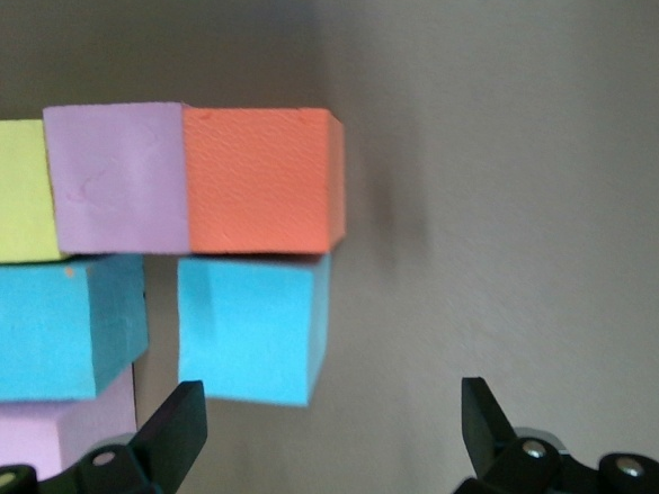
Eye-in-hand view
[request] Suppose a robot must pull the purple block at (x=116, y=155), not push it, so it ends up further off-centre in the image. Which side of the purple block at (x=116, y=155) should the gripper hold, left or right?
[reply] left
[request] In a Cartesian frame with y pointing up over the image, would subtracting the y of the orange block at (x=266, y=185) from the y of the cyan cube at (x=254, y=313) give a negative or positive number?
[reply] negative
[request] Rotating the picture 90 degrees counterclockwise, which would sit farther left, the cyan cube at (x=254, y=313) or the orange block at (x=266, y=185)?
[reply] the orange block
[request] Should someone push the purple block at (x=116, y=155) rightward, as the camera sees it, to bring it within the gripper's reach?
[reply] yes
